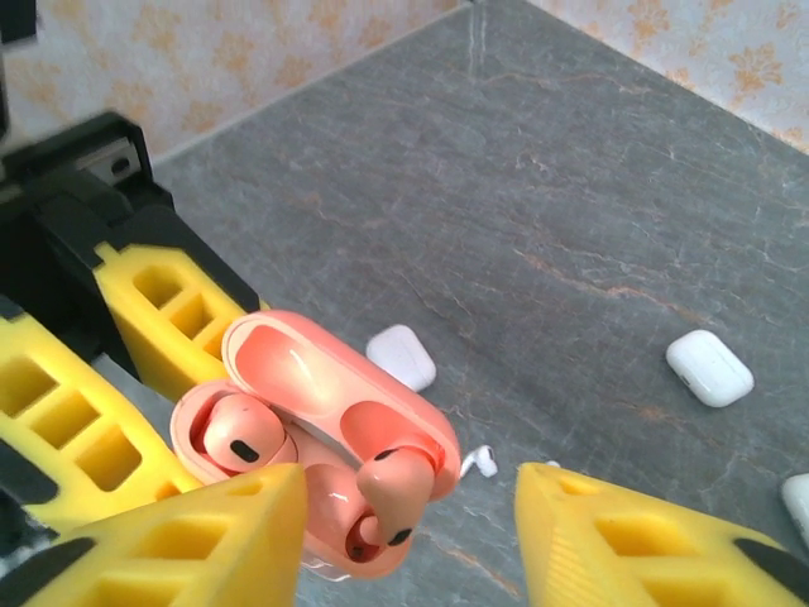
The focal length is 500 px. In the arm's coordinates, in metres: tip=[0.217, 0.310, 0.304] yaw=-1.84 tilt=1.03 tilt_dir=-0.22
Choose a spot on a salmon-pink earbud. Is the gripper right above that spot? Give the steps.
Salmon-pink earbud: at (243, 433)
Spot straight below the gripper: (414, 491)
Offset right in the image ≈ -0.035 m
Offset up in the image ≈ 0.011 m
Image right, in the arm's axes = (cos(yaw), sin(yaw)) = (cos(-1.84), sin(-1.84)) = (-0.266, -0.964)
Image up, in the arm's axes = (-sin(yaw), cos(yaw)) = (0.964, -0.266)
Move = offset right * image right + offset up * image up = -0.035 * (-0.266, -0.964) + 0.011 * (0.964, -0.266) = (0.020, 0.031) m
Goal = tip + move = (0.217, 0.310) + (0.020, 0.031) = (0.237, 0.341) m
Length of the move = sqrt(0.020^2 + 0.031^2) = 0.037 m
Lined up (within 0.02 m)? 0.037 >= 0.02, so no
